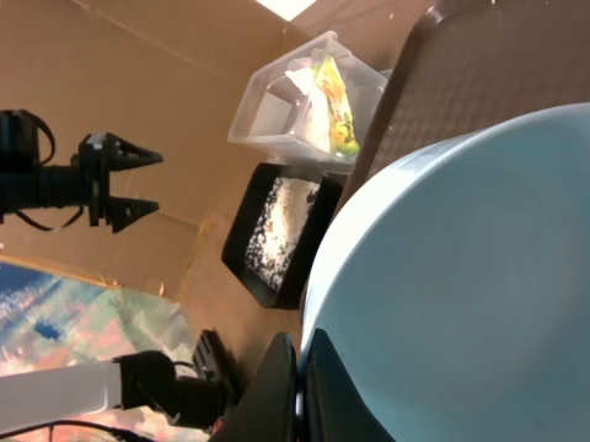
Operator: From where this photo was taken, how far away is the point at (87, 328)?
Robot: 102.9 centimetres.
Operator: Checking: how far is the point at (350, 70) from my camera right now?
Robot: 47.8 centimetres.
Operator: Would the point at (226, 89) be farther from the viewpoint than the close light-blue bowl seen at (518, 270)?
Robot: Yep.
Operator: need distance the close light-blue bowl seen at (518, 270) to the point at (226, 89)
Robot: 102.2 centimetres.
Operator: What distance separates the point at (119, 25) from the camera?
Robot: 93.1 centimetres.
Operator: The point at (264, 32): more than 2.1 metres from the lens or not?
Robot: Nope.
